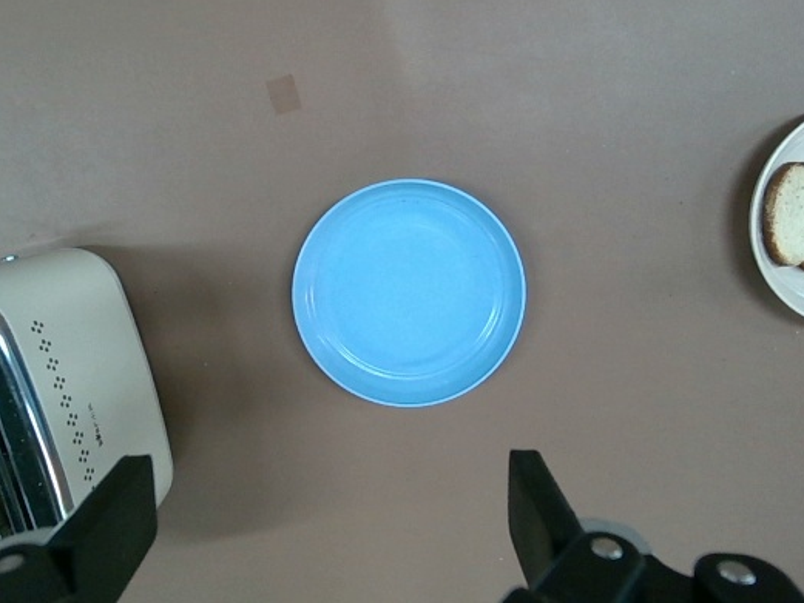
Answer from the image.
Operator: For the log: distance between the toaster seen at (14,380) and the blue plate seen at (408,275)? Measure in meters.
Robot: Approximately 0.301 meters.
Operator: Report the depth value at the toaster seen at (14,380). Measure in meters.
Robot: 0.358 meters.
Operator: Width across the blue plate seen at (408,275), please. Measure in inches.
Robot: Something like 7.8 inches.
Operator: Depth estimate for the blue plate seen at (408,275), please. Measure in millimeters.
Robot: Maybe 523 millimeters.
